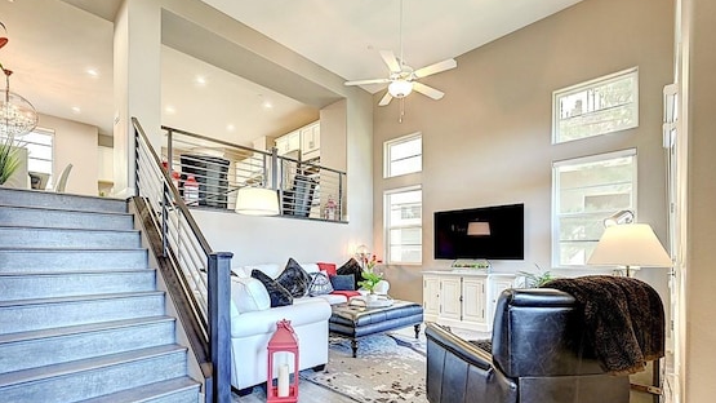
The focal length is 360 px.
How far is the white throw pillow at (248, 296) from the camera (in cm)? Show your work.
Edges: (231, 295), (269, 295)
Physical span: about 30.9 cm
Apparent span = 269 - 231 = 38 px
Depth = focal length * physical span / apparent span = 360 * 30.9 / 38 = 292.7 cm
